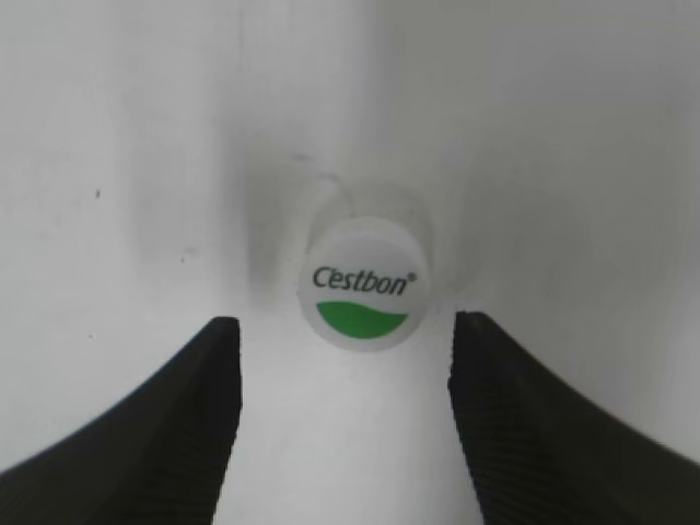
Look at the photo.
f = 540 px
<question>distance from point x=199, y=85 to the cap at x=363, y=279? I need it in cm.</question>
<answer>5.2 cm</answer>
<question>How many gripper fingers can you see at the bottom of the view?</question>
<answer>There are two dark gripper fingers in view.</answer>
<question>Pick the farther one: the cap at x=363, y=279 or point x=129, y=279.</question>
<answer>point x=129, y=279</answer>
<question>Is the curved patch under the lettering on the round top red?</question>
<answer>No, the curved patch under the lettering is green.</answer>
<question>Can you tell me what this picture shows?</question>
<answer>It shows a round white cap with the word "C'estbon" and a green shape on it, seen against a pale surface with two dark gripper fingers on either side below it.</answer>
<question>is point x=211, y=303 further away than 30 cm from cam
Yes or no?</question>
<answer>no</answer>
